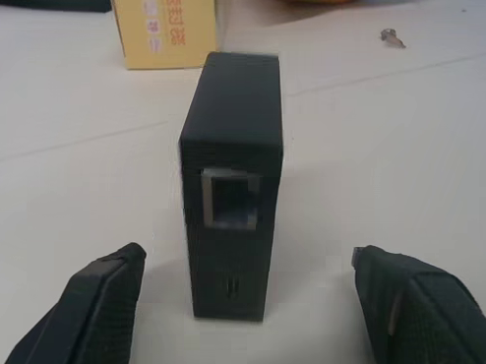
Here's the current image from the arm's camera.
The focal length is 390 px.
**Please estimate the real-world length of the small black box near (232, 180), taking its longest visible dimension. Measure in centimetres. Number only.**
7.0

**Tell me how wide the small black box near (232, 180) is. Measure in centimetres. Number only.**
1.8

